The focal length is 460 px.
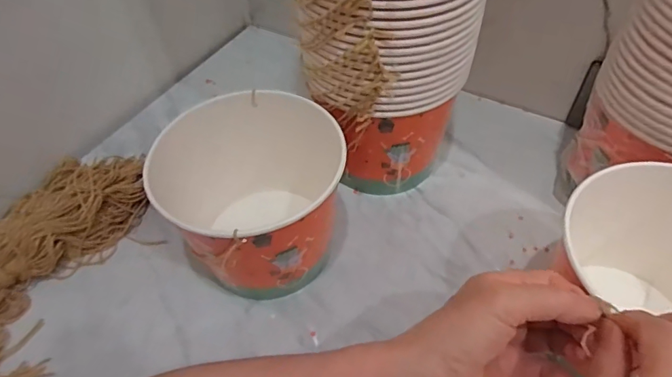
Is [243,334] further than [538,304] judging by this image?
Yes

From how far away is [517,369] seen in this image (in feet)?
1.028

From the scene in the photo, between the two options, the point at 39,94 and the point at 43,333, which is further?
the point at 39,94

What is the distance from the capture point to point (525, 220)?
0.497 metres

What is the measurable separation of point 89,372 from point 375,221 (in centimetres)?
30.9

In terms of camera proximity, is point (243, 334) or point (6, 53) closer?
point (243, 334)

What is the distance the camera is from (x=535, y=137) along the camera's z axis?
0.579 metres

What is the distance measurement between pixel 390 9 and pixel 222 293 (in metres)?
0.307

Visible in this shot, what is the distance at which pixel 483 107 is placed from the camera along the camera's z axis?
24.45 inches

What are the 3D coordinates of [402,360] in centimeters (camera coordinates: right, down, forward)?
(4.0, 10.2, 27.5)

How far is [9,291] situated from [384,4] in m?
0.448

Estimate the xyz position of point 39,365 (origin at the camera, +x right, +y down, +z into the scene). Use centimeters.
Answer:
(-26.9, 16.1, 42.0)

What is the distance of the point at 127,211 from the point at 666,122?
51.6 centimetres

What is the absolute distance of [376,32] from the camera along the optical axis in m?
0.353

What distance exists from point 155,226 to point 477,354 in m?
0.380

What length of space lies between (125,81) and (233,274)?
361 mm

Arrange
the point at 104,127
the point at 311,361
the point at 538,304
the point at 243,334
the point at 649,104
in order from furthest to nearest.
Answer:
the point at 104,127 → the point at 243,334 → the point at 649,104 → the point at 311,361 → the point at 538,304

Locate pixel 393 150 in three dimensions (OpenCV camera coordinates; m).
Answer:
(0.057, -0.038, 0.462)

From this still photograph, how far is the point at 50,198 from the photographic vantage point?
49.7cm

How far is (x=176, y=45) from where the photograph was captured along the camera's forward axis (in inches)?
26.15

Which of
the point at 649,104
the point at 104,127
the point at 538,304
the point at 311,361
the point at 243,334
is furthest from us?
the point at 104,127

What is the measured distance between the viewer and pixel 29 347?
0.435 metres

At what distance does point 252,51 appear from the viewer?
0.732 meters
